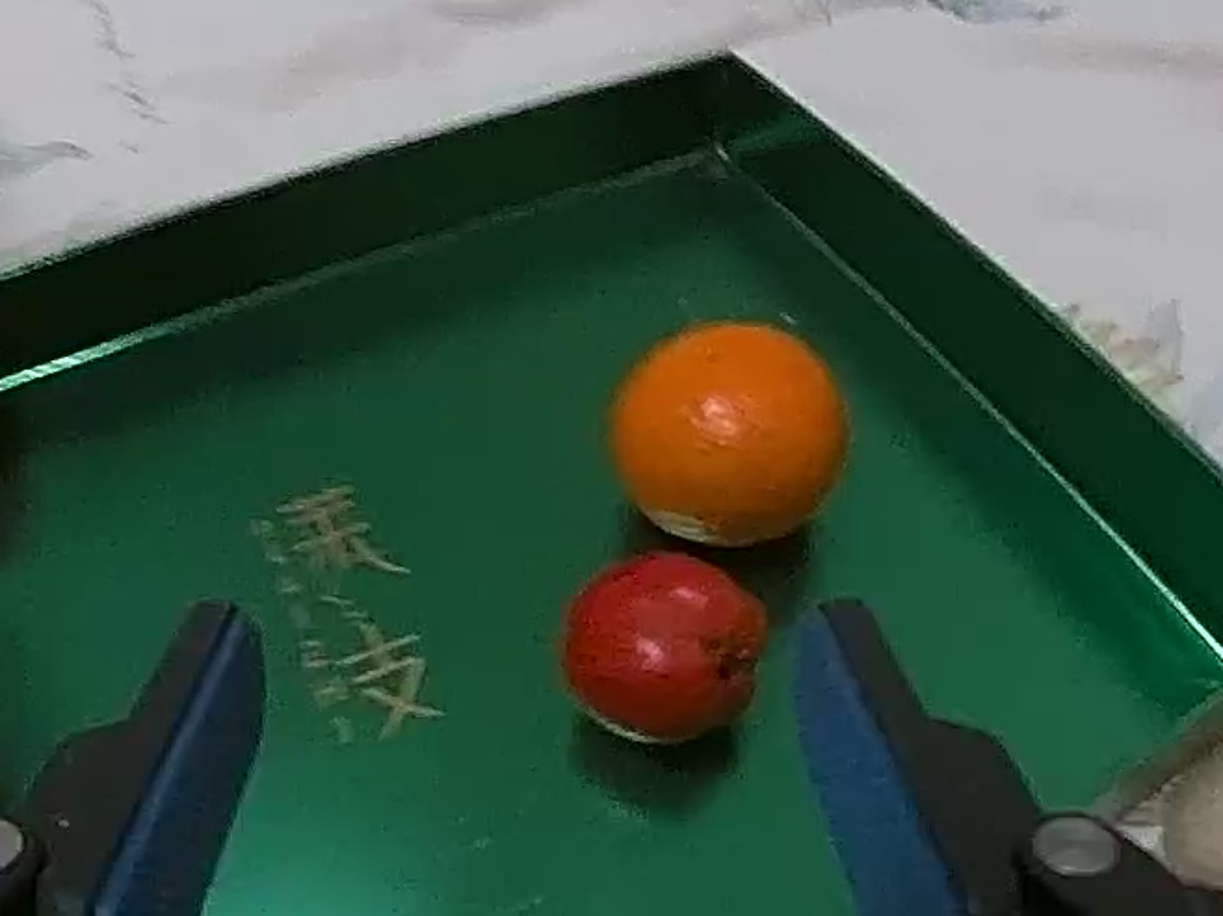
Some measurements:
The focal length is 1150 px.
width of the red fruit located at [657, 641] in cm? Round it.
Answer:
3 cm.
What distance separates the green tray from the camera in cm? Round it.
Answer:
26 cm.
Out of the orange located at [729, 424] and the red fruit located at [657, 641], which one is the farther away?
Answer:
The orange.
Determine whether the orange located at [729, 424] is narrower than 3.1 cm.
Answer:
Nope.
